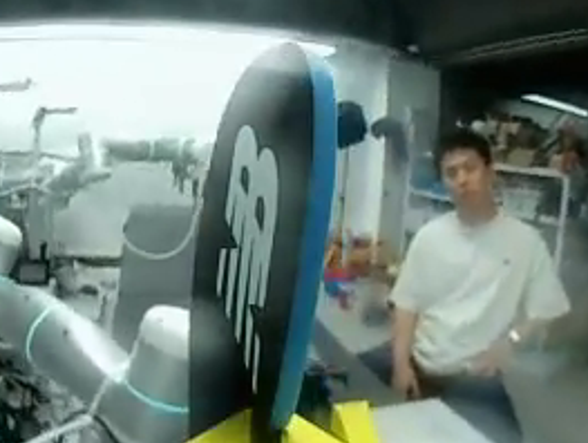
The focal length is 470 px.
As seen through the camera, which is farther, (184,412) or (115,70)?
(115,70)

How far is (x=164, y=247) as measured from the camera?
2.612 m

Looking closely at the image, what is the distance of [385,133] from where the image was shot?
16.684 ft

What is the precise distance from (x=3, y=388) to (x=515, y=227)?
7.162ft

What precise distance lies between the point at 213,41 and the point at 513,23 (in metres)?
2.962

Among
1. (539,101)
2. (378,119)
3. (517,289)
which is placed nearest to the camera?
(517,289)

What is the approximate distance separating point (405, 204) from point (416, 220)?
0.813 feet

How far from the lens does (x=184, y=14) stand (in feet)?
14.793

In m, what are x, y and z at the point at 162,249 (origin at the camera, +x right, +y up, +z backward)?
(-0.733, -0.153, -2.559)

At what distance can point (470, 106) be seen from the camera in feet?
16.841

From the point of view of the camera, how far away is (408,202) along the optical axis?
5.260 metres

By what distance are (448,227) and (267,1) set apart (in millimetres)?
4001

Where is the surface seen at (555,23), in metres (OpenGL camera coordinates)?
(2.256, 1.710, -3.358)

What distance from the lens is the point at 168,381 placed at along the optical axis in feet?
1.520

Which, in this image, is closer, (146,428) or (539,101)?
(146,428)

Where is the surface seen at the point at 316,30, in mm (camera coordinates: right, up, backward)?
(258, 2109, -4920)

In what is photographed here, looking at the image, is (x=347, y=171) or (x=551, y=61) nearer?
(x=551, y=61)

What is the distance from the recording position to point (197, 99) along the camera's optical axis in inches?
185.42

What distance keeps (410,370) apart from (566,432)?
1.496m

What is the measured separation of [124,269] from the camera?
6.761ft

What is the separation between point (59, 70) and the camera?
4.261m

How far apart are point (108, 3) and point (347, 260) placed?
150.18 inches

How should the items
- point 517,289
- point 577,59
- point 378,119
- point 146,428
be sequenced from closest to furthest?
point 146,428
point 517,289
point 577,59
point 378,119
